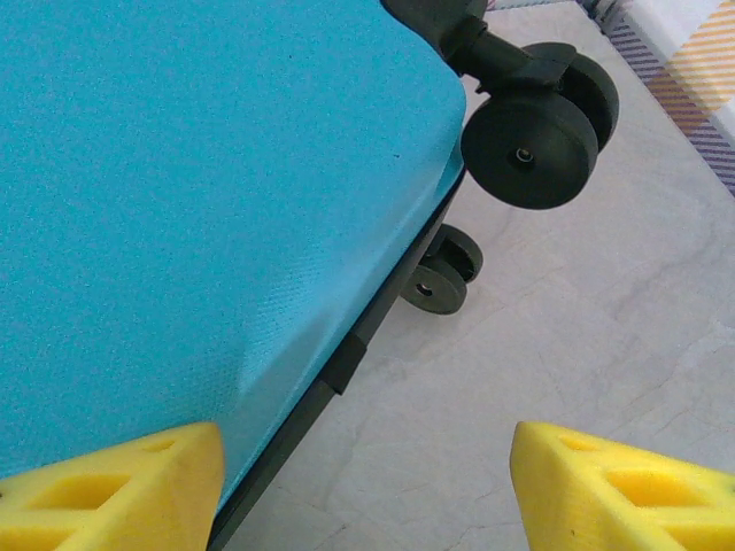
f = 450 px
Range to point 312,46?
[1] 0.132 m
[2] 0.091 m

1

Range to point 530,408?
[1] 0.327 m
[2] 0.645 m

1

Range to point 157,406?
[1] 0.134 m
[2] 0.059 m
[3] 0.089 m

3

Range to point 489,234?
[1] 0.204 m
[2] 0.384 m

2

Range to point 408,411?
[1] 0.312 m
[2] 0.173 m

1

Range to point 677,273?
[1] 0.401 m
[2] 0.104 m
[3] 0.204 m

1

